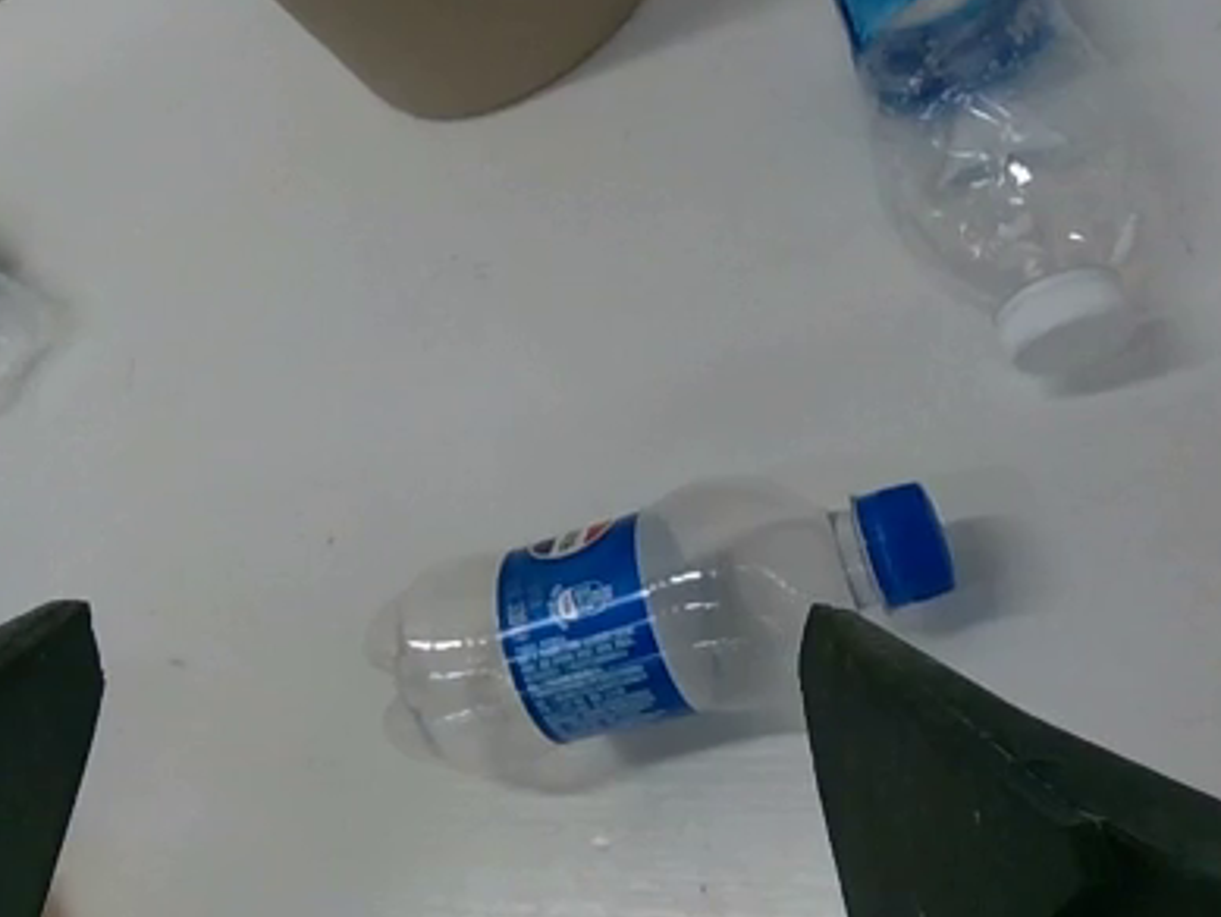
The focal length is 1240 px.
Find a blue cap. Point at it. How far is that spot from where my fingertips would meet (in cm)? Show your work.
Where the fingertips would meet: pixel (443, 639), depth: about 14.9 cm
Blue cap: pixel (899, 522), depth: about 30.6 cm
Forward = object depth - fingertip depth = 30.6 - 14.9 = 15.7 cm
Right of the fingertips: about 10.7 cm
Down from the fingertips: about -0.9 cm
Distance = sqrt(forward^2 + right^2 + down^2) = sqrt(15.7^2 + 10.7^2 + (-0.9)^2) = 19.0 cm
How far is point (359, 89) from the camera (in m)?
0.551
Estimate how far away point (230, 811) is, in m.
0.426
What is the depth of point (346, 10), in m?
0.451
